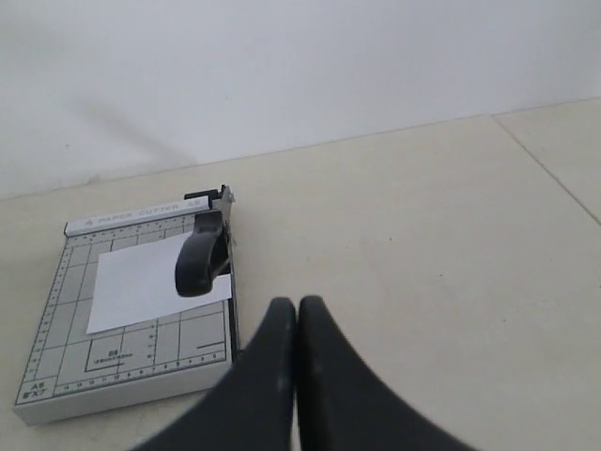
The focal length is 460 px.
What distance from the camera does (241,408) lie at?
7.0 centimetres

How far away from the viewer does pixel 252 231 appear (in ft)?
1.802

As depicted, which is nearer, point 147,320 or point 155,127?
point 147,320

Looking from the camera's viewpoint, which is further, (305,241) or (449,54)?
(449,54)

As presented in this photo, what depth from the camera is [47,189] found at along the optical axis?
2.186 ft

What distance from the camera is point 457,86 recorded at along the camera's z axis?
25.40 inches

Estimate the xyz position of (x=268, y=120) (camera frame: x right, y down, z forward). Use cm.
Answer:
(-4.3, -11.8, 64.0)

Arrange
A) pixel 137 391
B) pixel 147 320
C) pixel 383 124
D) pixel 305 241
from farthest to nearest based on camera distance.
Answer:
1. pixel 383 124
2. pixel 305 241
3. pixel 147 320
4. pixel 137 391

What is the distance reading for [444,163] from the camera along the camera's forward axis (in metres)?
0.606

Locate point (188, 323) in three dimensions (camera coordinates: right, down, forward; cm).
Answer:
(-9.8, 10.4, 41.1)

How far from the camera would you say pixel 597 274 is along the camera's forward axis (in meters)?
0.444

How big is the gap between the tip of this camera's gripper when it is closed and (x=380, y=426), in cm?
5.7

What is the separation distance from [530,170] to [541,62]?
17.0 cm

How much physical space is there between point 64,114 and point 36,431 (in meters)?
0.376

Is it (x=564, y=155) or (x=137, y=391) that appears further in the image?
(x=564, y=155)

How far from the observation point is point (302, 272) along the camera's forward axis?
1.609 feet

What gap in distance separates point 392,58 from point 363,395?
583 millimetres

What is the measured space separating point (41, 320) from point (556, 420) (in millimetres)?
443

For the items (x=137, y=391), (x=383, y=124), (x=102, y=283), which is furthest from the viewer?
(x=383, y=124)

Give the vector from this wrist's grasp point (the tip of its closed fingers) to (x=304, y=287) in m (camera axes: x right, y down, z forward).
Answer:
(0.006, 0.051, 0.354)

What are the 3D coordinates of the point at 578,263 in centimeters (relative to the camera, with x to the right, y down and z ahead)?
(27.4, 5.6, 45.7)

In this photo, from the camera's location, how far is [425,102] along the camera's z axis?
2.148ft

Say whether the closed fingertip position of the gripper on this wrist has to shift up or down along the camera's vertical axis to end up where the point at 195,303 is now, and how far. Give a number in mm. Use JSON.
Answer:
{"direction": "down", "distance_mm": 59}

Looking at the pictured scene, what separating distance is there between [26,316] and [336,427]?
52.3cm

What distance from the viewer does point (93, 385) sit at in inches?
14.75

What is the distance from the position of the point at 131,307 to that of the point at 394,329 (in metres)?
0.243

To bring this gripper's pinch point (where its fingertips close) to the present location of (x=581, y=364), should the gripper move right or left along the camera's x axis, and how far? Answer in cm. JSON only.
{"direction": "right", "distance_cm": 23.0}
